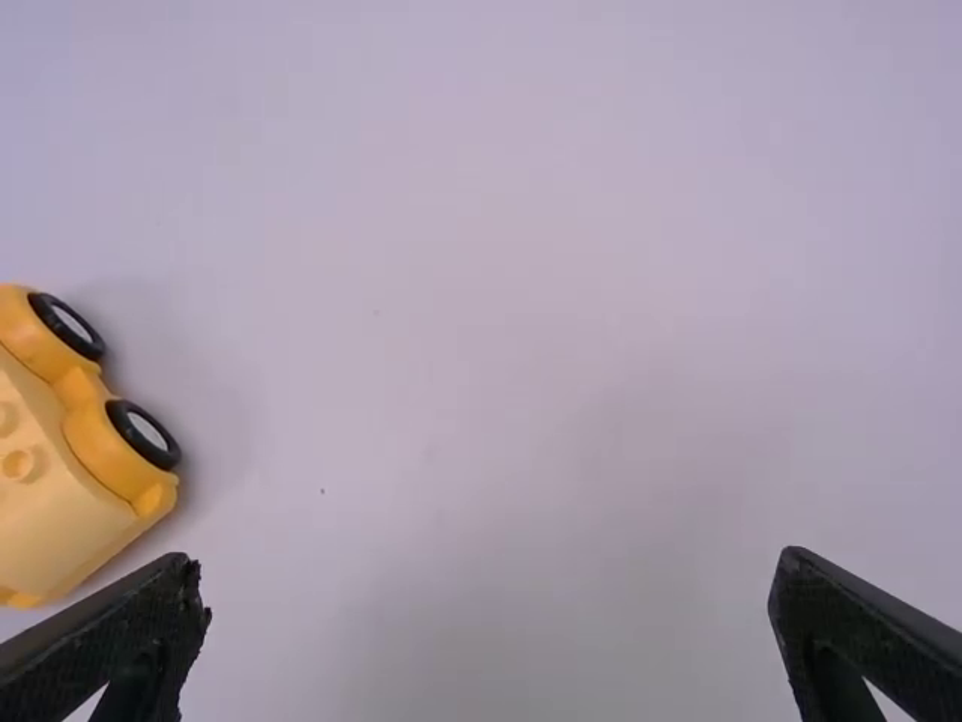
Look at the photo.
the black wheel seen at (x=136, y=424) side-to-side offset from the jaws	left by 10.6 centimetres
the black wheel seen at (x=136, y=424) forward distance from tips along the gripper's pointing direction	8.1 centimetres
